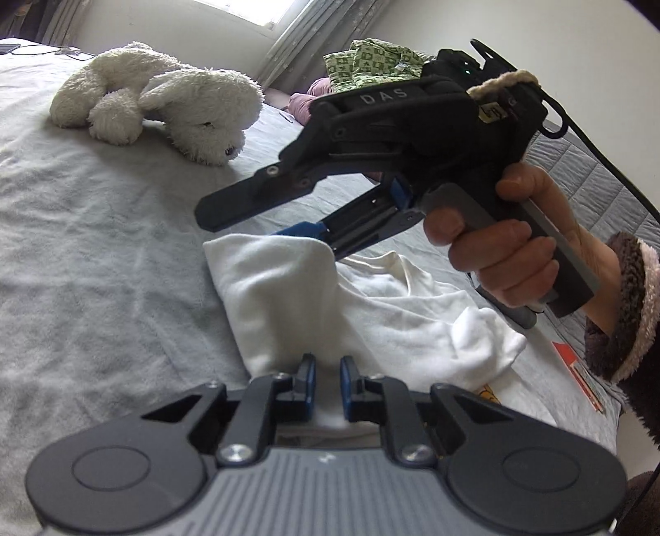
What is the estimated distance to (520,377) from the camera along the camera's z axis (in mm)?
328

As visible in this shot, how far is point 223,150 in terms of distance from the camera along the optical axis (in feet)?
1.082

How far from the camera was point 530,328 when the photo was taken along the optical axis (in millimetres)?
592

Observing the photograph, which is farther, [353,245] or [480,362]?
[480,362]

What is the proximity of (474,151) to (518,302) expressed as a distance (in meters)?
0.089

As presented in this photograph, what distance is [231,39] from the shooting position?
156.3cm

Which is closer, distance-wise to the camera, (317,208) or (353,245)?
(353,245)

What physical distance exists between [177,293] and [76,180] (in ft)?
0.456

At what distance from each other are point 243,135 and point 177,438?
1.263 ft

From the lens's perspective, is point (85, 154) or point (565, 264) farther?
point (85, 154)

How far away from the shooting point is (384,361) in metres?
0.197

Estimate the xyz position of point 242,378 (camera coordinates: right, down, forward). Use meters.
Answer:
(-0.039, 0.042, 0.139)

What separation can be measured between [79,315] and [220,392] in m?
0.085

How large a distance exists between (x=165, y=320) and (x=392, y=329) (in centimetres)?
16.5

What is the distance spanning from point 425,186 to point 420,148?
0.086 feet

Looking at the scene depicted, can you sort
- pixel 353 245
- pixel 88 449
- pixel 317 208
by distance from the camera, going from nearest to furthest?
1. pixel 88 449
2. pixel 353 245
3. pixel 317 208

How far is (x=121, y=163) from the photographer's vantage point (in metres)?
0.219

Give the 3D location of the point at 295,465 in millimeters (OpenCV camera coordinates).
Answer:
(-6, 36, 56)

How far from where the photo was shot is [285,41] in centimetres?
162.1

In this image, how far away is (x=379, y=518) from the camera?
4.2 cm

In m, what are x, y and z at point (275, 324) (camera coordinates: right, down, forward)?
(-0.024, 0.016, 0.146)

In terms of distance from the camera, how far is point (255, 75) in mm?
1745

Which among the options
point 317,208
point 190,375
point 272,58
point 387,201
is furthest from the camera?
point 272,58
